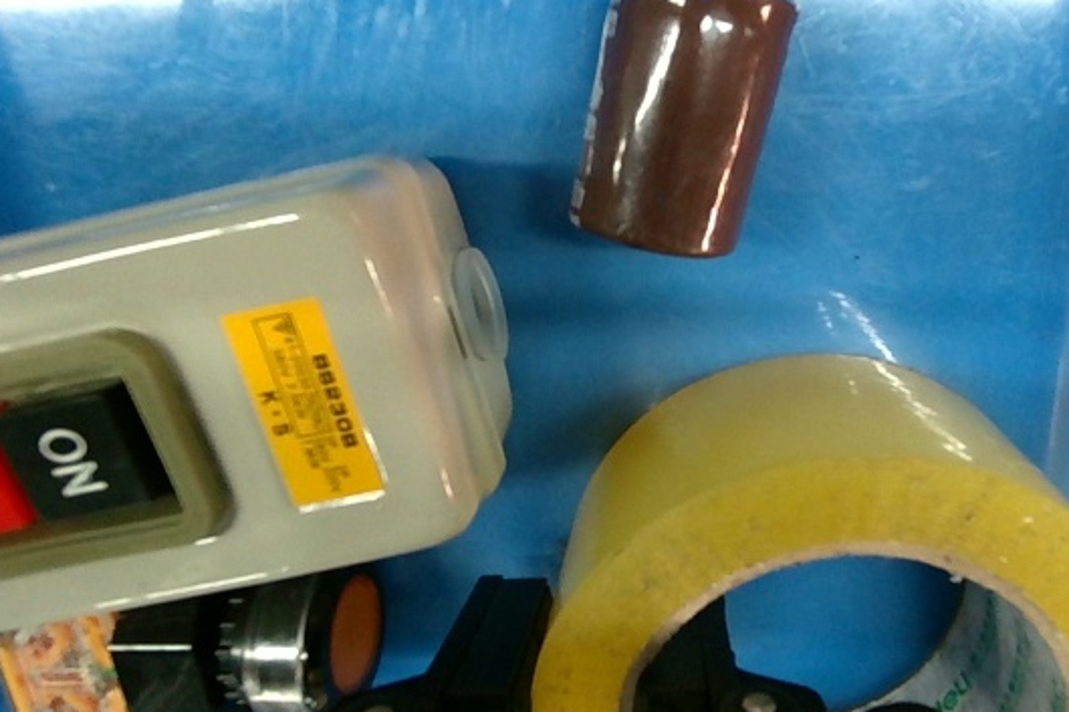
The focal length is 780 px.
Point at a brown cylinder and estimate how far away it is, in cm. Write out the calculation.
Pixel: (684, 105)
Edges: (594, 91), (765, 133)
Size in pixels = sqrt((765 - 594)**2 + (133 - 91)**2) = 176 px
Actual size ~ 2.8 cm
Depth = focal length * actual size / size in pixels = 780 * 2.8 / 176 = 12.4 cm
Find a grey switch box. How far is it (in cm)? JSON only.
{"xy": [212, 396], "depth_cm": 10.7}
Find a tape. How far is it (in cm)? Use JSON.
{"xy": [856, 479], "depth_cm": 11.5}
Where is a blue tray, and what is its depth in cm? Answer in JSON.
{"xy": [295, 55], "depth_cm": 14.1}
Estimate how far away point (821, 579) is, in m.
0.177
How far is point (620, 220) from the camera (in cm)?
12.4
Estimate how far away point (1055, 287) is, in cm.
15.4
